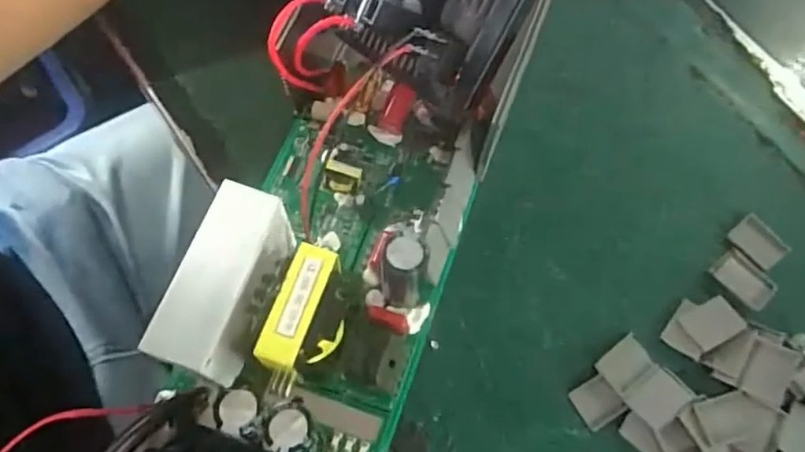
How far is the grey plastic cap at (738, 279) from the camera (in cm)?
28.5
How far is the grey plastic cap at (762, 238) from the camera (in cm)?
29.2
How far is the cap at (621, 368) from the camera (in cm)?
27.1
